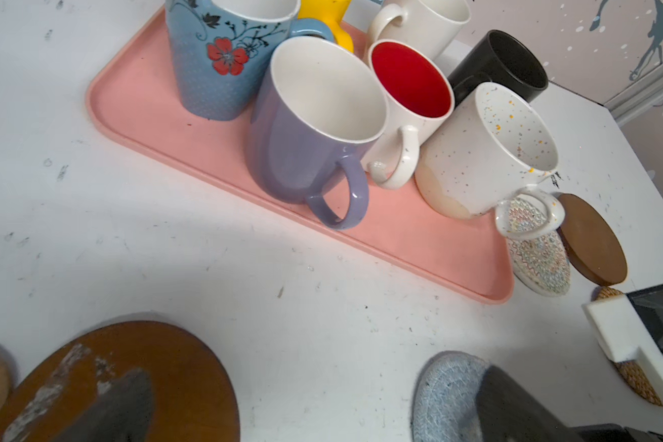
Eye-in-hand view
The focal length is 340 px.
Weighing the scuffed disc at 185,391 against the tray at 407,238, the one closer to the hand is the scuffed disc.
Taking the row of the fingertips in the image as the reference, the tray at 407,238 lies above it.
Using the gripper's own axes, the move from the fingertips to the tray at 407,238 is 3.4 inches right, 3.4 inches down and 7.5 inches forward.
